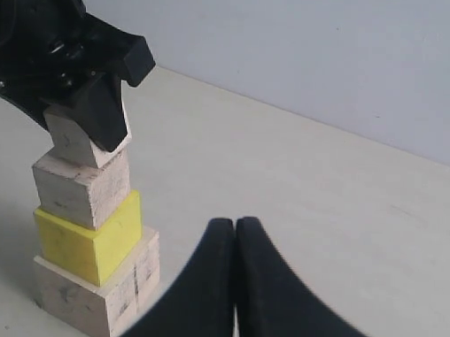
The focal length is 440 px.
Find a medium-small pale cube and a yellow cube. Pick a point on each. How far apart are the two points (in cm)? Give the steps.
Medium-small pale cube: pixel (81, 195), depth: about 31.6 cm
Yellow cube: pixel (89, 254), depth: about 34.3 cm
Gap in the image plane: about 5.0 cm
Depth gap = 34.3 - 31.6 = 2.7 cm
Distance = sqrt(gap in the image plane^2 + depth gap^2) = sqrt(5.0^2 + 2.7^2) = 5.7 cm
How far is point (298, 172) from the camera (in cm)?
63.0
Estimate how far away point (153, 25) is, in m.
0.835
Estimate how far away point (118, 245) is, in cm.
36.8
